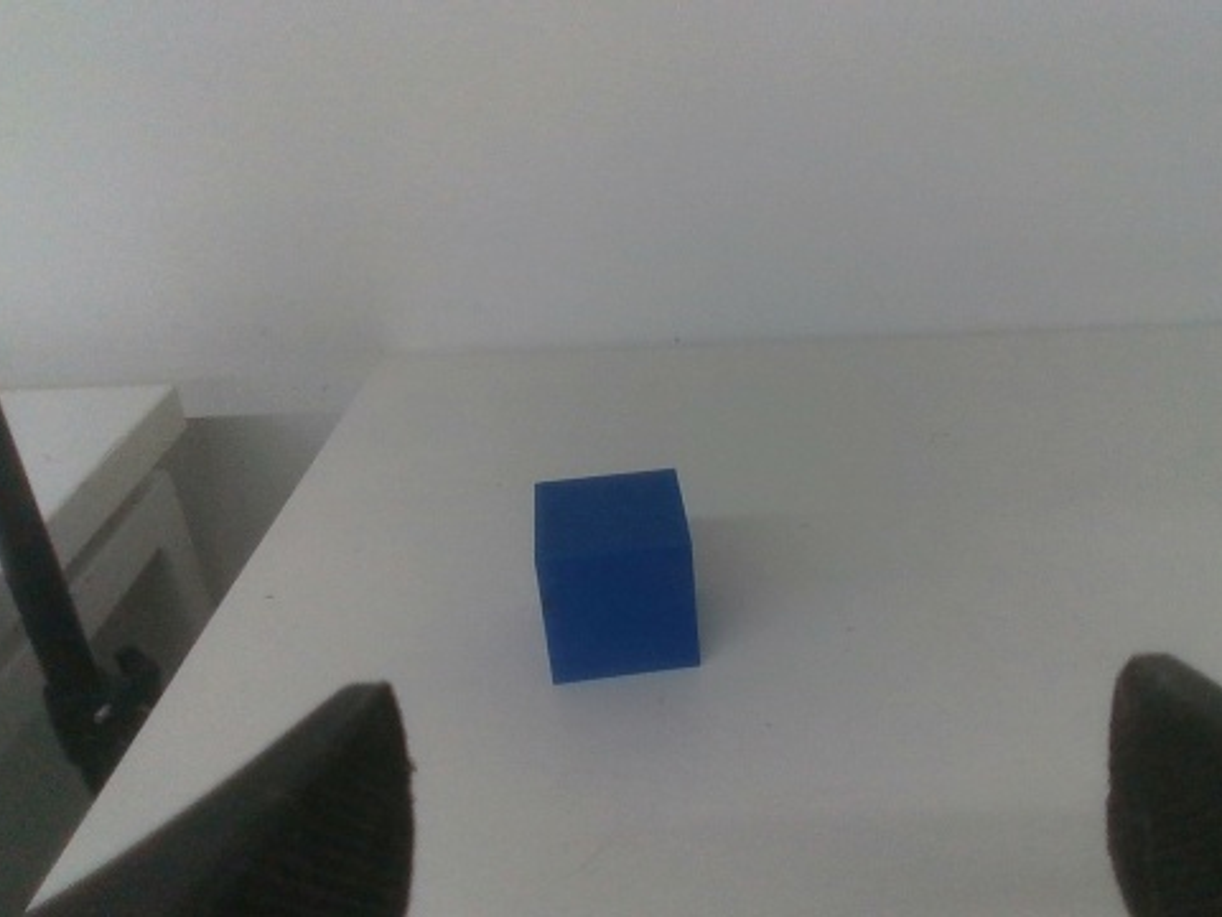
Q: For a 20 millimeters opening, is the blue cube narrow enough?
A: Yes
B: No
A: B
Q: Which sits in front relative to the camera, the blue cube or the dark pole?
A: the dark pole
B: the blue cube
A: B
